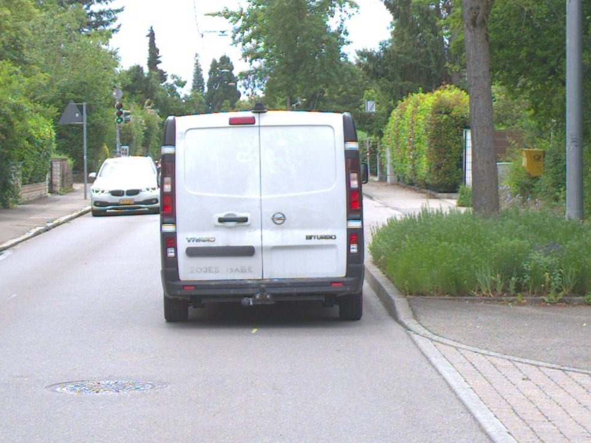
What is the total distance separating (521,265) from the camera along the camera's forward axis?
19.9 metres

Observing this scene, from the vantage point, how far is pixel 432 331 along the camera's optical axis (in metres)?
18.1

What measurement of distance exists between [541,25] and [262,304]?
24328 millimetres

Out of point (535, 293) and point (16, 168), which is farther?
point (16, 168)

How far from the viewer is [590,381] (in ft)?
48.5

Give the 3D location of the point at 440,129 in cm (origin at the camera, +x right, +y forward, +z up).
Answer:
(451, 6419, 284)

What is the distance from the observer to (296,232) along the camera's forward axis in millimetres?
17905

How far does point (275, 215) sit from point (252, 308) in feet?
2.71

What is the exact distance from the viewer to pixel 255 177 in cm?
1789

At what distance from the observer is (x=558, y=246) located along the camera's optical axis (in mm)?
21128

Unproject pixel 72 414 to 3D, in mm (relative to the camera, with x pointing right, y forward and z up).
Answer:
(-1356, 12552, -1168)

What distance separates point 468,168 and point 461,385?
156 feet

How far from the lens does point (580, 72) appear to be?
137ft

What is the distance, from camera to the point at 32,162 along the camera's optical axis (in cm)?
5245

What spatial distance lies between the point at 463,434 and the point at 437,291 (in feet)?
26.8

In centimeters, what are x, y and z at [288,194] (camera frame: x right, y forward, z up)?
(-6, 1789, 23)

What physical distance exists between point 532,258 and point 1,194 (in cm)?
3048

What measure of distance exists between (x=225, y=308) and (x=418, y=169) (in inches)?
2122

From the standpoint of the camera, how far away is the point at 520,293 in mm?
19806
